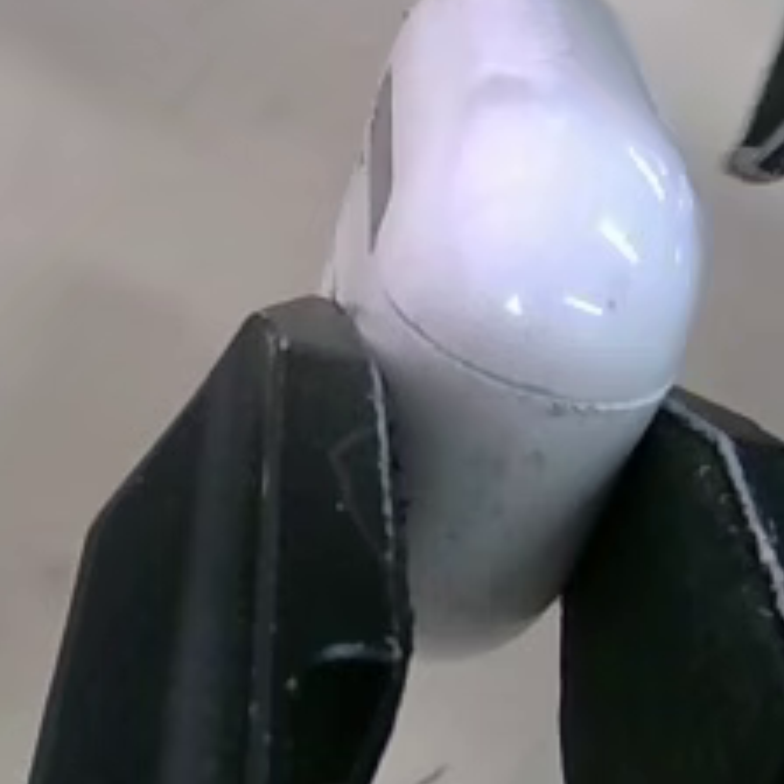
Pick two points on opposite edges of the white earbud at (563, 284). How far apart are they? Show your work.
Physical size ≈ 2.0 cm
Edges: (366, 338), (700, 248)
Apparent size = √((700 − 366)² + (338 − 248)²) = 346 px
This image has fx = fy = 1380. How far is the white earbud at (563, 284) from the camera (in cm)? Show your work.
Distance = focal length × physical size / apparent size = 1380 × 2.0 / 346 = 8.0 cm
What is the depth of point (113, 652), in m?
0.064
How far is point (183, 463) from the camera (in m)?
0.072
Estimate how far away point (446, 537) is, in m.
0.084
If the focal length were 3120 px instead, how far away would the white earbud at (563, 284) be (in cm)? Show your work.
Distance = focal length × physical size / apparent size = 3120 × 2.0 / 346 = 18.0 cm
